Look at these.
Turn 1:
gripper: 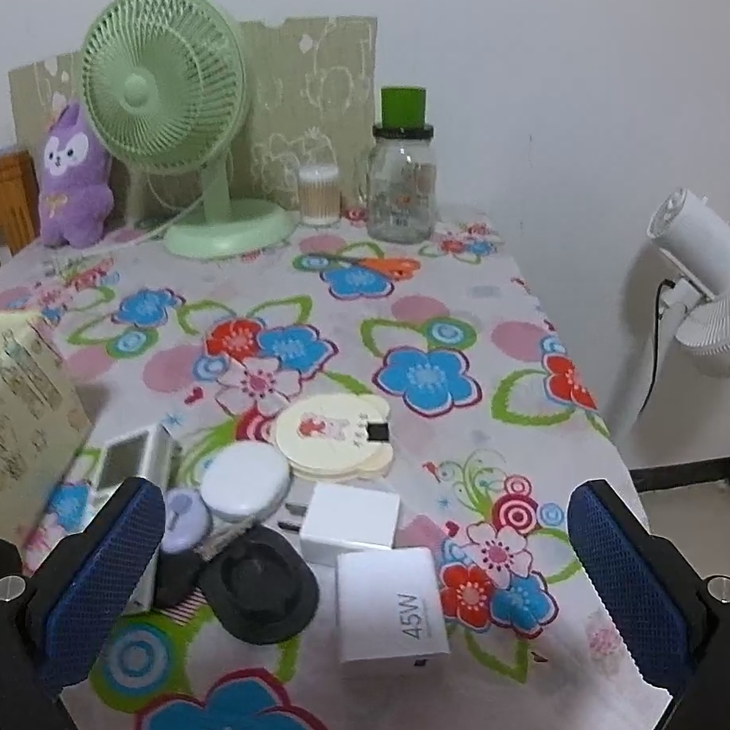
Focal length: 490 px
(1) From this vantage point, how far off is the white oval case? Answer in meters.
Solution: 0.259
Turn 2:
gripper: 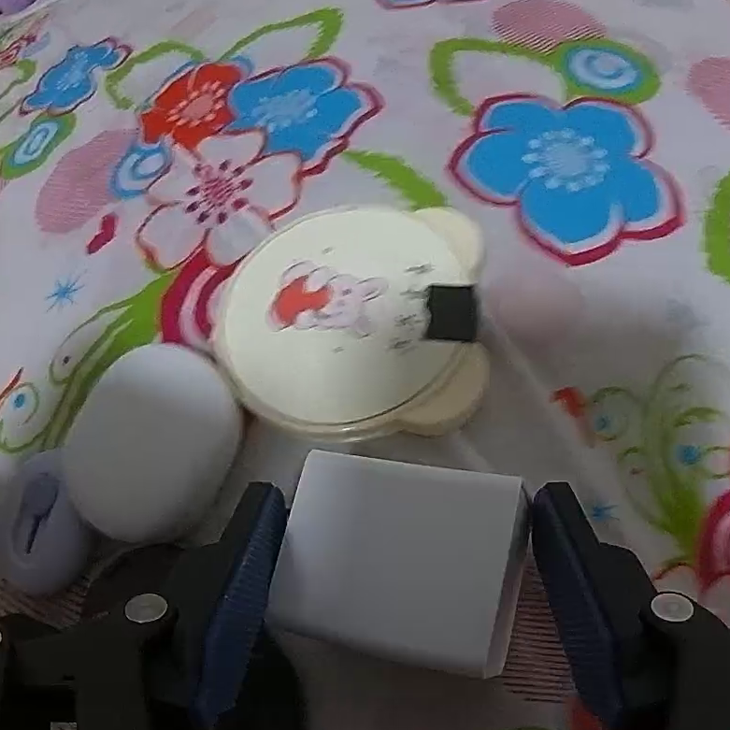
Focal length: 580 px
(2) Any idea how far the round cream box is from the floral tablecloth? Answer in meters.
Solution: 0.071
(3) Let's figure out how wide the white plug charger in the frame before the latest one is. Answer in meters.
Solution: 0.045
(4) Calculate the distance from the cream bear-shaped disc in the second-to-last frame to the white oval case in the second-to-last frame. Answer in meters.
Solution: 0.062
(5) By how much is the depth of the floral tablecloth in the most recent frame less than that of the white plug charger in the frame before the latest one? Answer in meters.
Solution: 0.073
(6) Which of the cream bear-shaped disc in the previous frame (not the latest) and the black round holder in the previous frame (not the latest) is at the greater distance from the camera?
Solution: cream bear-shaped disc
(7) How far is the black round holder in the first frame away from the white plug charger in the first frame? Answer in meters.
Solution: 0.056
